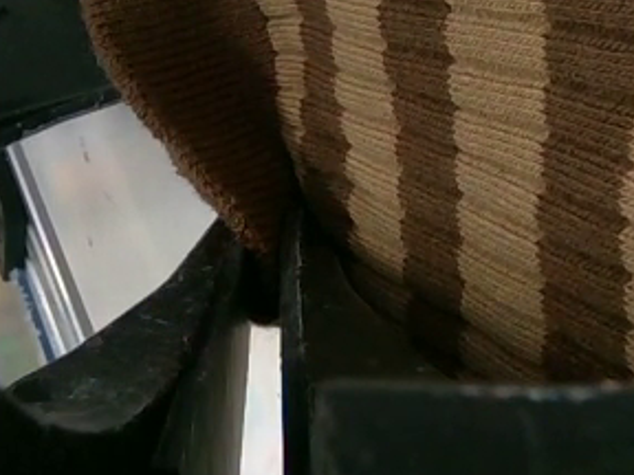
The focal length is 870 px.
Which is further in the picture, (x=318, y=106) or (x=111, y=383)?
(x=318, y=106)

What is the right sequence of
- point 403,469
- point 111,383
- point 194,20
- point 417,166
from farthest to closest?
point 194,20 → point 417,166 → point 111,383 → point 403,469

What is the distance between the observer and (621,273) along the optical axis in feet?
0.289

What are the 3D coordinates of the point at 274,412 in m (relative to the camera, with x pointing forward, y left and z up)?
(0.041, 0.002, -0.008)

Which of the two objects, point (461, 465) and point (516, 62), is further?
point (516, 62)

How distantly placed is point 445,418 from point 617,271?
2.35 inches

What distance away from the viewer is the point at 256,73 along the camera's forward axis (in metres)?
0.138

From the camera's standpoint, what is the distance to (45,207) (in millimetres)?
369

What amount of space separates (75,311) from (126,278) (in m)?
0.082

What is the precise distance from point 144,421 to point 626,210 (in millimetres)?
50

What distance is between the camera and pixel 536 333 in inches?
4.05

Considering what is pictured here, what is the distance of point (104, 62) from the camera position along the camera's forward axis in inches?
5.24

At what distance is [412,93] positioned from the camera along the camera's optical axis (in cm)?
10.8

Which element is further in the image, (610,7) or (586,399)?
(610,7)

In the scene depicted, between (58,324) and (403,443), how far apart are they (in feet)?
1.242

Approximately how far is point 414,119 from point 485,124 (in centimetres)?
1.3

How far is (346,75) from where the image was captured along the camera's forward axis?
0.391 feet

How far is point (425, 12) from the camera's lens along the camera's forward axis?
101 millimetres

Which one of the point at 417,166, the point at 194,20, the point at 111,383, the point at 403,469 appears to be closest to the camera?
the point at 403,469

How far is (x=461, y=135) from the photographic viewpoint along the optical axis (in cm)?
10.3

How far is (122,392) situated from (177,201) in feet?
0.486

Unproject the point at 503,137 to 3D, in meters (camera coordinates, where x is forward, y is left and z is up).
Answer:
(0.097, -0.021, 0.011)

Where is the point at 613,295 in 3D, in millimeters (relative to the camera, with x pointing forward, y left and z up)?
(90, -30, -6)
